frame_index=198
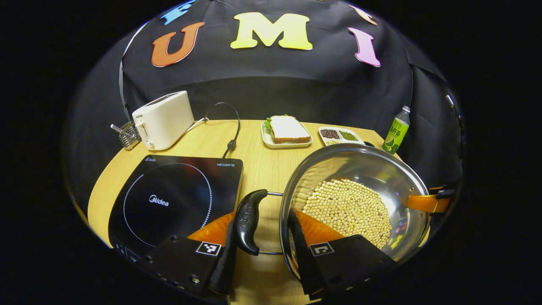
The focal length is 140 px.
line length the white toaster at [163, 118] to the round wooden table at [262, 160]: 31 cm.
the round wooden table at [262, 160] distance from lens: 31 cm.
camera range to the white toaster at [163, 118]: 28 cm.
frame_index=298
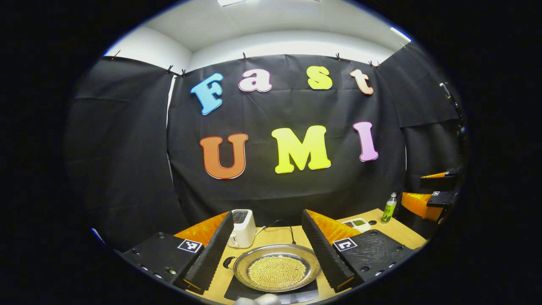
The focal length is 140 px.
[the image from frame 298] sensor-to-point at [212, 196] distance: 74 cm.
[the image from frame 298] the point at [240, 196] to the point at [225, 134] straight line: 43 cm.
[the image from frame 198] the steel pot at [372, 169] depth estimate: 21 cm.
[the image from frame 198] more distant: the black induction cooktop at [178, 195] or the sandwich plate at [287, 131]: The sandwich plate.
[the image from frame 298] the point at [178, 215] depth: 65 cm.
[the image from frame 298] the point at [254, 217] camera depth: 74 cm.
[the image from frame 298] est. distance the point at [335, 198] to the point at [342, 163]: 25 cm.
